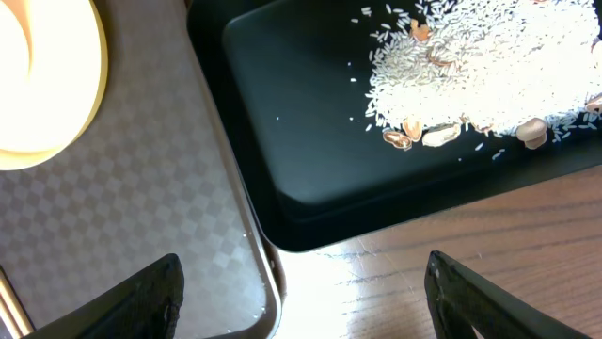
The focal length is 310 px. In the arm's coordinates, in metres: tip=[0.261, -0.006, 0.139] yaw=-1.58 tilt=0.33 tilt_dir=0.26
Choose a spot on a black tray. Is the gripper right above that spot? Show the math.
Black tray: at (337, 186)
Where the gripper would land: (316, 191)
Offset right in the image ≈ 0.016 m
Offset up in the image ≈ 0.005 m
Image right, in the arm's axes = (cos(yaw), sin(yaw)) = (cos(-1.58), sin(-1.58)) = (-0.009, -1.000)
Image up, in the arm's axes = (-sin(yaw), cos(yaw)) = (1.000, -0.009)
Move = offset right × image right + offset up × image up = 0.016 × (-0.009, -1.000) + 0.005 × (1.000, -0.009) = (0.005, -0.016) m
New position = tip + move = (0.261, -0.006) + (0.005, -0.016) = (0.266, -0.022) m
Length of the move = √(0.005² + (-0.016)²) = 0.017 m
Lined up (within 0.02 m)? 0.017 < 0.02, so yes
